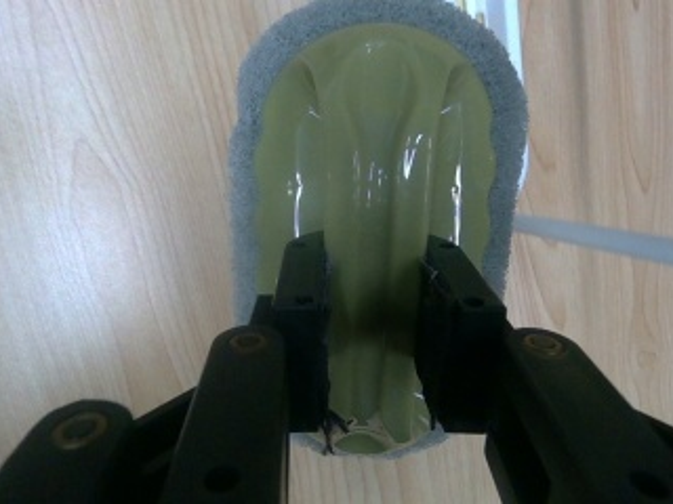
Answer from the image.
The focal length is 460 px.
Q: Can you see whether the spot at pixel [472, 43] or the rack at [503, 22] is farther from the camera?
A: the rack at [503, 22]
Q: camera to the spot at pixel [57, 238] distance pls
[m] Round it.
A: 0.19 meters
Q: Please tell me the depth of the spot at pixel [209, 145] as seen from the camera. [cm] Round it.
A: 20 centimeters
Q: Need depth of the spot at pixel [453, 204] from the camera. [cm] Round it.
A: 11 centimeters
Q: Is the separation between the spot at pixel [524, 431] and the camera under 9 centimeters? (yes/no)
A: yes
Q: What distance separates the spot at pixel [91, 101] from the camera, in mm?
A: 186 millimeters
